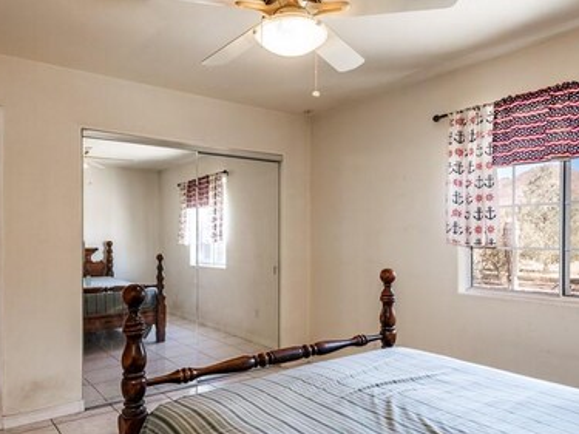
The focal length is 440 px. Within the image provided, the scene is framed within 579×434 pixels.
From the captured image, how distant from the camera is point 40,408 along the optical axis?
9.64 ft

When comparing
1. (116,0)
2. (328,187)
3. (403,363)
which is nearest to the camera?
(403,363)

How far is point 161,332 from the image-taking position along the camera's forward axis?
13.2ft

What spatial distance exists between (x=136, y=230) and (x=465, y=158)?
106 inches

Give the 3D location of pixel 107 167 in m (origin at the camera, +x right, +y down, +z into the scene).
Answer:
(-1.50, -0.39, 3.61)

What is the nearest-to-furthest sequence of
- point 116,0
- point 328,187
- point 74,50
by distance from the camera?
point 116,0 → point 74,50 → point 328,187

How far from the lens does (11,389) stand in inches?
111

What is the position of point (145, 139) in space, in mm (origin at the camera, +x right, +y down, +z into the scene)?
(-1165, -611, 3596)

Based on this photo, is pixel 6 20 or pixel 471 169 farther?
pixel 471 169

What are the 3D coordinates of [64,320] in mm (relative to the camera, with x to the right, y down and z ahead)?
(-1634, 754, 3089)

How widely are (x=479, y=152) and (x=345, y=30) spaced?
4.08 feet

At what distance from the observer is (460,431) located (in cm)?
128

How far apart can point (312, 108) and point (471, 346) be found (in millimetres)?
2567

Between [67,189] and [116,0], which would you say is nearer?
[116,0]

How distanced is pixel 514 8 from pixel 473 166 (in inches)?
39.5

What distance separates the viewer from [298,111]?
4.47m

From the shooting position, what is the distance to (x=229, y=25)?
8.65 ft

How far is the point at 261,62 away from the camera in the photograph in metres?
3.17

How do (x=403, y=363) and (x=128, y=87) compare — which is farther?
(x=128, y=87)

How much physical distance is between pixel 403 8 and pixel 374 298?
2566mm

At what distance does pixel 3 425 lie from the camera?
9.08 ft

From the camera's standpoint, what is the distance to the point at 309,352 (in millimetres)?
2028

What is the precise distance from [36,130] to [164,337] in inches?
81.4
